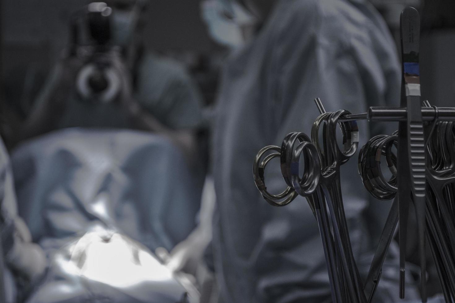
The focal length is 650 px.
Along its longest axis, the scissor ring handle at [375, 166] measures 0.029 meters.
